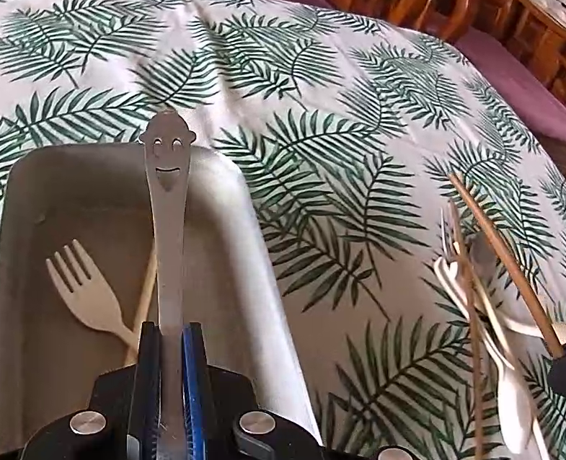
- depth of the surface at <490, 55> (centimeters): 112.0
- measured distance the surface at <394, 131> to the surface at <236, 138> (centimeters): 17.7
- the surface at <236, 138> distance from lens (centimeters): 33.6
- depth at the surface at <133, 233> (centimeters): 24.4
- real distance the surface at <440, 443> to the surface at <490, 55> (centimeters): 120.0
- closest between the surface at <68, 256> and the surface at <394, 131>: surface at <68, 256>
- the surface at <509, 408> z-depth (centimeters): 24.8
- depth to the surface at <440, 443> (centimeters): 23.2
